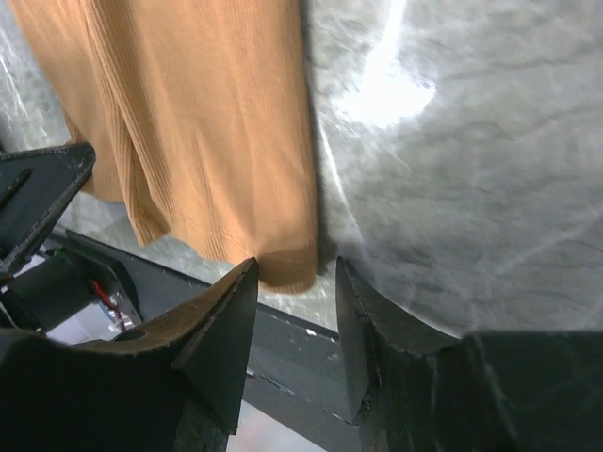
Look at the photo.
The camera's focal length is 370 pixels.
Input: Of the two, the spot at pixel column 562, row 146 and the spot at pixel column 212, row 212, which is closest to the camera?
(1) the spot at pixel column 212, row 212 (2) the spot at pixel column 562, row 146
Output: 2
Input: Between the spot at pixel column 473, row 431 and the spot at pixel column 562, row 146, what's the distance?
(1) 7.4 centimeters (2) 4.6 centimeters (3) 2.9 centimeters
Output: 1
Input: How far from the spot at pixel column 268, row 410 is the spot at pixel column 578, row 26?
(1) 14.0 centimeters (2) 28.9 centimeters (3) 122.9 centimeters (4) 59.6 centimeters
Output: 2
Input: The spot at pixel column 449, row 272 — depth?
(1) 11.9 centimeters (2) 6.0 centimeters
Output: 1
